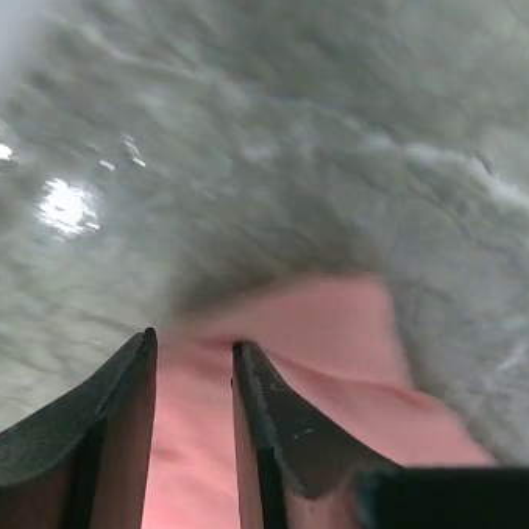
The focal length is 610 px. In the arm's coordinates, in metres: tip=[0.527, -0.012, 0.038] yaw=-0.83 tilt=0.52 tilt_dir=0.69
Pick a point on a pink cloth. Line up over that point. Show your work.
Pink cloth: at (325, 326)
Spot straight below the gripper: (195, 315)
Error right in the image ≈ 0.035 m
Error up in the image ≈ -0.001 m
Image right, in the arm's axes = (cos(yaw), sin(yaw)) = (cos(-0.83), sin(-0.83)) = (0.675, -0.738)
Image up, in the arm's axes = (-sin(yaw), cos(yaw)) = (0.738, 0.675)
Move = error right × image right + error up × image up = 0.035 × (0.675, -0.738) + (-0.001) × (0.738, 0.675) = (0.023, -0.027) m
Goal = tip + move = (0.527, -0.012) + (0.023, -0.027) = (0.550, -0.039) m
Distance to move = √(0.023² + (-0.027)²) = 0.035 m
Lined up to begin with (within 0.02 m)? 0.035 ≥ 0.02, so no
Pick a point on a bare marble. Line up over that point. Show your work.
Bare marble: at (454, 95)
Spot straight below the gripper: (195, 315)
Error right in the image ≈ 0.061 m
Error up in the image ≈ 0.059 m
Image right, in the arm's axes = (cos(yaw), sin(yaw)) = (cos(-0.83), sin(-0.83)) = (0.675, -0.738)
Image up, in the arm's axes = (-sin(yaw), cos(yaw)) = (0.738, 0.675)
Move = error right × image right + error up × image up = 0.061 × (0.675, -0.738) + 0.059 × (0.738, 0.675) = (0.085, -0.005) m
Goal = tip + move = (0.527, -0.012) + (0.085, -0.005) = (0.612, -0.017) m
Distance to move = √(0.085² + (-0.005)²) = 0.085 m
Lined up to begin with (within 0.02 m)? 0.085 ≥ 0.02, so no
